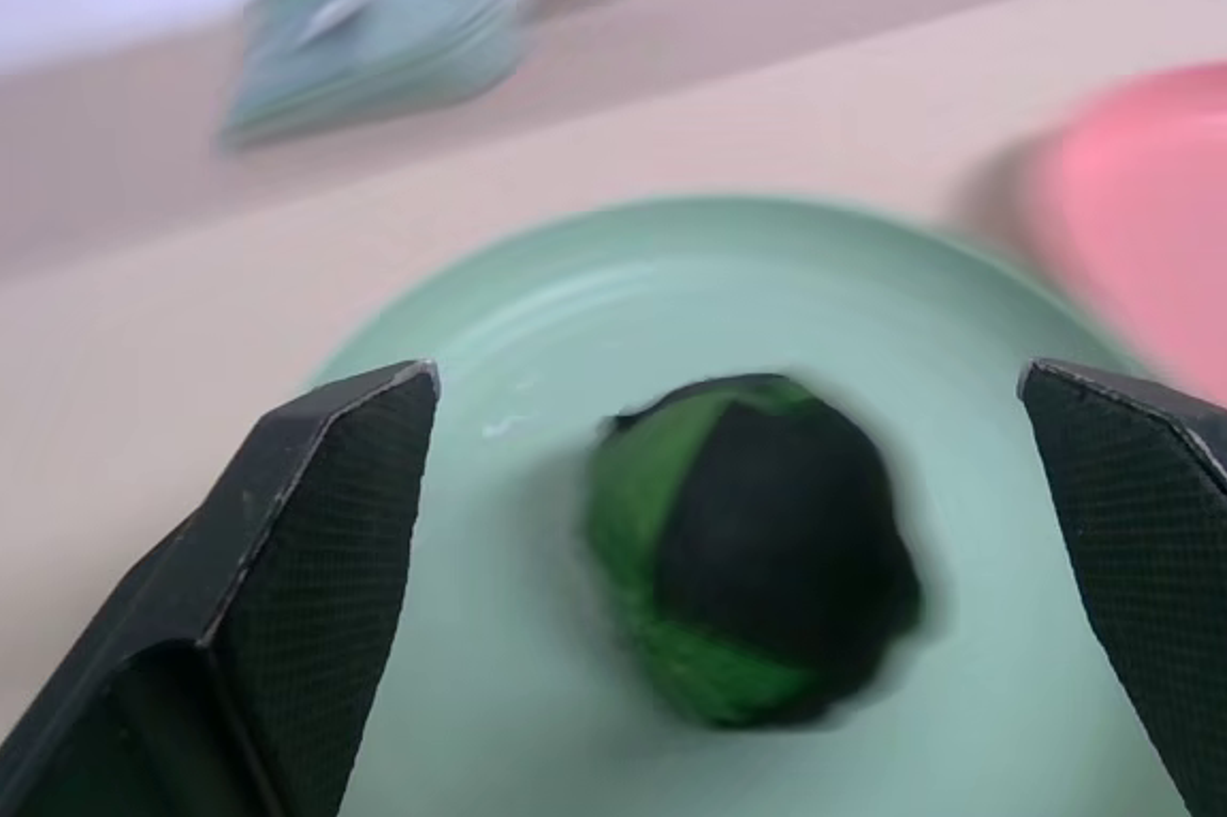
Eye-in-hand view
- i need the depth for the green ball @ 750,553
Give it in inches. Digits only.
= 5.0
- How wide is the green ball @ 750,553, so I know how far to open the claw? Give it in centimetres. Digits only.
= 4.8
